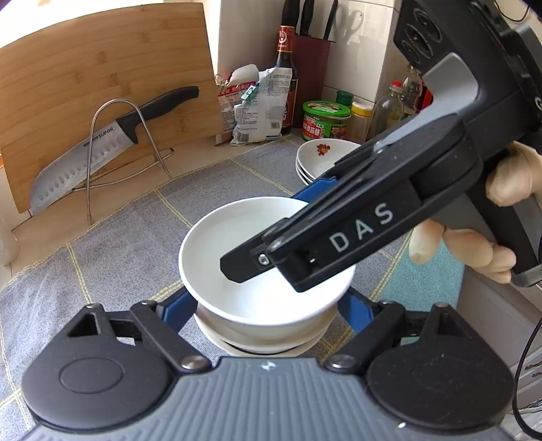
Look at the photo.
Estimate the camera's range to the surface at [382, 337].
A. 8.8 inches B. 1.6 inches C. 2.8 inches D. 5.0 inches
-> C.
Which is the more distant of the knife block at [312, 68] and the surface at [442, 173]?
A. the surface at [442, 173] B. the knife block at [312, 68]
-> B.
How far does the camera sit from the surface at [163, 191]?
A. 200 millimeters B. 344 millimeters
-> B.
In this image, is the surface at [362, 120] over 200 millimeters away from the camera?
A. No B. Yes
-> B.
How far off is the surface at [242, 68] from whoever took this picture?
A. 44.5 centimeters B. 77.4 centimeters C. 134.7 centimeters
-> A.
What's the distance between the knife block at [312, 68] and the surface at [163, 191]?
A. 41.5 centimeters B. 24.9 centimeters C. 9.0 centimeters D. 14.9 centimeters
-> A.
